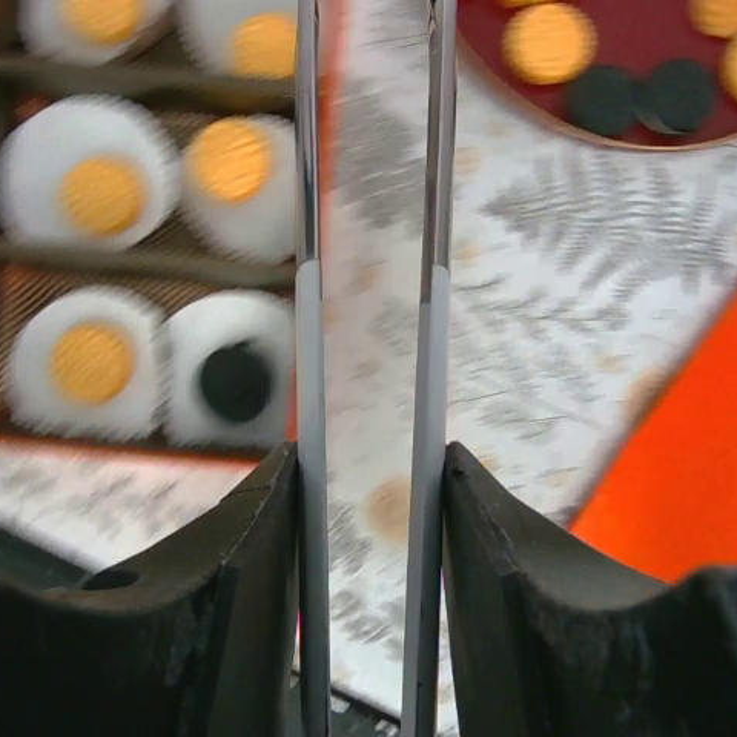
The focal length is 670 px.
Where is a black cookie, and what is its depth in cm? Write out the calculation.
Location: (237, 376)
Edges: (219, 348), (254, 418)
Apparent size = √((254 - 219)² + (418 - 348)²) = 78 px
Actual size ≈ 4.7 cm
Distance from the camera = focal length · actual size / apparent size = 670 · 4.7 / 78 = 40.4 cm
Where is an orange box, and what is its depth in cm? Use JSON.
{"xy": [2, 277], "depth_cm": 39.4}
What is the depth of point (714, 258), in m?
0.41
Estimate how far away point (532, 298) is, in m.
0.41
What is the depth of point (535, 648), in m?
0.06
